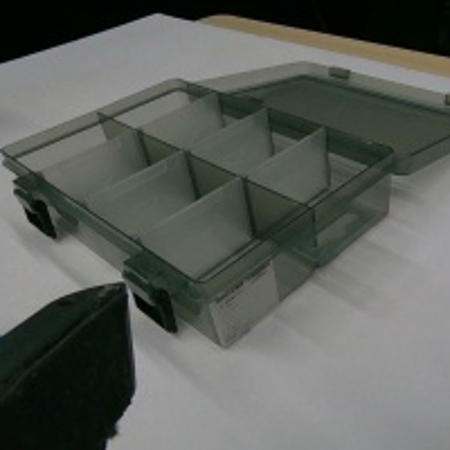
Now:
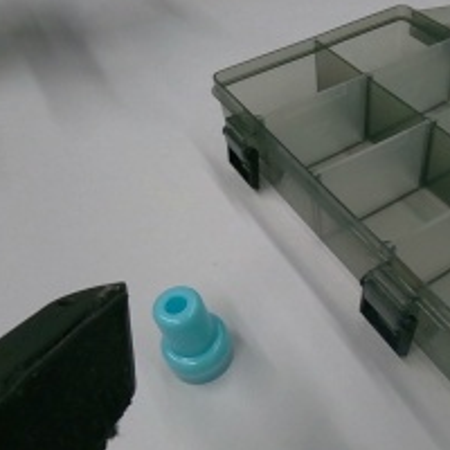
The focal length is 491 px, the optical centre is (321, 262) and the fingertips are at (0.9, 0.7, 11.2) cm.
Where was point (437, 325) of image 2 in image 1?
[182, 291]
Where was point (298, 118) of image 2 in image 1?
[74, 167]
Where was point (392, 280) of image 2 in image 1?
[141, 264]
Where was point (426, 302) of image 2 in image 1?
[165, 272]
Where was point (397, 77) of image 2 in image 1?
[161, 127]
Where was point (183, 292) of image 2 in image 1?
out of view
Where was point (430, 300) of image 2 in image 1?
[167, 270]
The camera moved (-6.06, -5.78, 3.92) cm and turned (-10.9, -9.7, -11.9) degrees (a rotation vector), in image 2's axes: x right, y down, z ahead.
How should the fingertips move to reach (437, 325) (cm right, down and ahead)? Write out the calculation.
Same point in image 1: (182, 291)
Lens distortion: small
Without the rotation = (182, 291) rotated by (10.9, 9.7, 11.9) degrees = (274, 178)
Parallax in x = 274 - 437 = -163 px
Pixels from centre = 274 - 321 = -47 px
Depth = (focal length * move right - pixels from centre * move ahead) / parallax = (491 * (-6.06) - (-47) * 3.92) / (-163) = (-2975.46 - (-184.24)) / (-163) = -2791.22 / (-163) = 17.1 cm
Right of the camera = (x - centre x) * depth / focal length = (437 - 321) * 17.1 / 491 = 4.0 cm
Down from the camera = (y - centre y) * depth / focal length = (325 - 262) * 17.1 / 491 = 2.2 cm
Offset = (right, down, depth) - fingertips = (4.0, 2.2, 17.1) - (0.9, 0.7, 11.2) = (3.1, 1.5, 5.9) cm
Between the fingers? no
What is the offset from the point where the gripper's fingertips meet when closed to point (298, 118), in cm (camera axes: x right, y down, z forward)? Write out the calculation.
Same point in image 1: (74, 167)
Lens distortion: small
Without the rotation = (74, 167) rotated by (10.9, 9.7, 11.9) degrees = (192, 34)
Parallax in x = 192 - 298 = -106 px
Pixels from centre = 192 - 321 = -129 px
Depth = (focal length * move right - pixels from centre * move ahead) / parallax = (491 * (-6.06) - (-129) * 3.92) / (-106) = (-2975.46 - (-505.68)) / (-106) = -2469.78 / (-106) = 23.3 cm
Right of the camera = (x - centre x) * depth / focal length = (298 - 321) * 23.3 / 491 = -1.1 cm
Down from the camera = (y - centre y) * depth / focal length = (118 - 262) * 23.3 / 491 = -6.8 cm
Offset = (right, down, depth) - fingertips = (-1.1, -6.8, 23.3) - (0.9, 0.7, 11.2) = (-2.0, -7.5, 12.1) cm
Between the fingers? no
